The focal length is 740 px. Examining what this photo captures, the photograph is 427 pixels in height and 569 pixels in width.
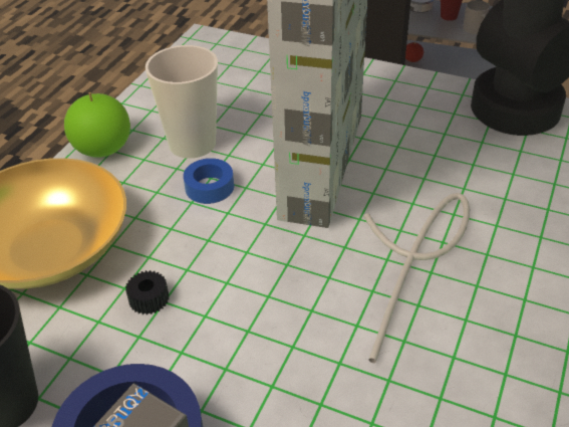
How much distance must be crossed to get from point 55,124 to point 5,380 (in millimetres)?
2059

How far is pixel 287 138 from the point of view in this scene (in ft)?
2.23

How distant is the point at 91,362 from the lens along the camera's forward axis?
0.63 m

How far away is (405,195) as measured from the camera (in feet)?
2.55

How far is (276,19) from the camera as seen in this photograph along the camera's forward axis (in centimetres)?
59.7

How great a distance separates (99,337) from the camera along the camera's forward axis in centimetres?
65.2

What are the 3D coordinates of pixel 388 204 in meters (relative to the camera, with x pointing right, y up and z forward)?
(0.109, 0.010, 0.769)

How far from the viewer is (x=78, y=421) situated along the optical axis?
0.54m

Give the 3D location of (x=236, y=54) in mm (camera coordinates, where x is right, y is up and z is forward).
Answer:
(-66, 216, 995)

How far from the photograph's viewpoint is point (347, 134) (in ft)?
2.57

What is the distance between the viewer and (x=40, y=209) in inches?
30.15

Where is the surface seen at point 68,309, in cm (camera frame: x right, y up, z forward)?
(-19.8, -8.8, 67.6)

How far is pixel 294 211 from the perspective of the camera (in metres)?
0.74

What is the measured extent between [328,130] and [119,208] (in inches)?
8.82
